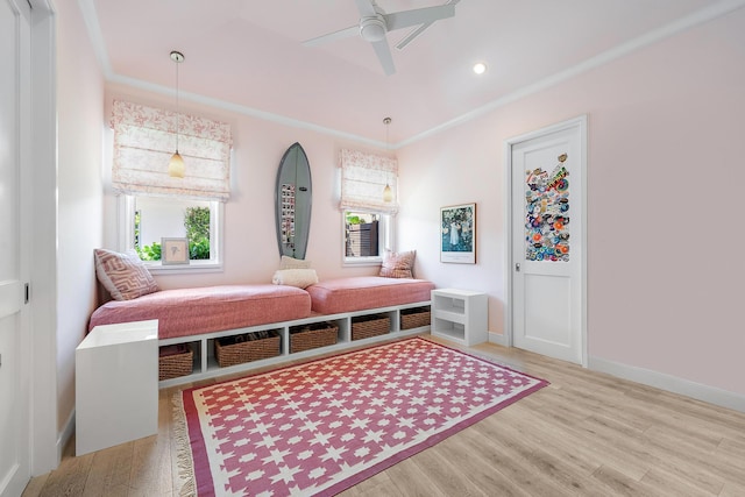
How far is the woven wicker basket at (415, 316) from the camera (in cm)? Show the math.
Endpoints: (399, 320), (430, 315)
Real size ~ 39.2 cm
Apparent size = sqrt((430 - 399)**2 + (320 - 315)**2) = 31 px
Focal length ~ 310 px
Depth = focal length * real size / apparent size = 310 * 39.2 / 31 = 392.0 cm
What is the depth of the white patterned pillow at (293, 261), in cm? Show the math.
Endpoints: (280, 262), (310, 262)
Real size ~ 37.3 cm
Apparent size = 310 - 280 = 30 px
Depth = focal length * real size / apparent size = 310 * 37.3 / 30 = 385.4 cm
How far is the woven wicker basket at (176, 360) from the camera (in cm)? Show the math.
Endpoints: (175, 344), (175, 378)
Real size ~ 27.1 cm
Apparent size = 378 - 344 = 34 px
Depth = focal length * real size / apparent size = 310 * 27.1 / 34 = 247.1 cm
